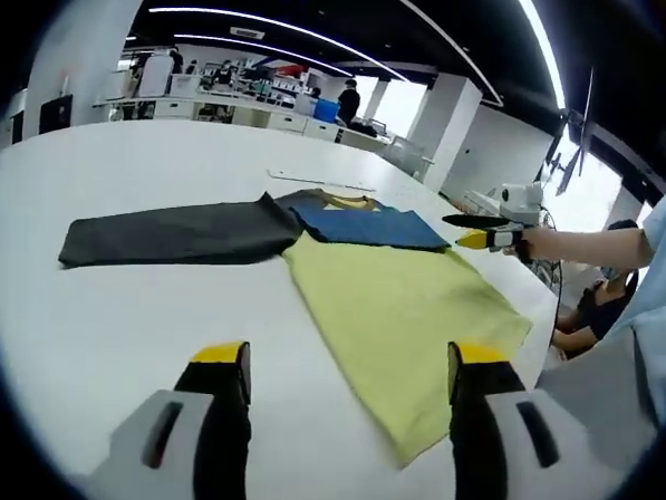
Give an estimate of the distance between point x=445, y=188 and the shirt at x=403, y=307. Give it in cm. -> 545.4 centimetres
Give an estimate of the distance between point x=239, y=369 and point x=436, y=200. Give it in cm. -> 89.6 centimetres
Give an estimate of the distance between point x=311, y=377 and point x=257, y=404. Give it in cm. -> 5.0 centimetres
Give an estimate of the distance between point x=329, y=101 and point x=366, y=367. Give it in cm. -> 279.5 centimetres
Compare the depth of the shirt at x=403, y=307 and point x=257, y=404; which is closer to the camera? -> point x=257, y=404
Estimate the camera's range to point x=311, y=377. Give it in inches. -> 6.5 inches
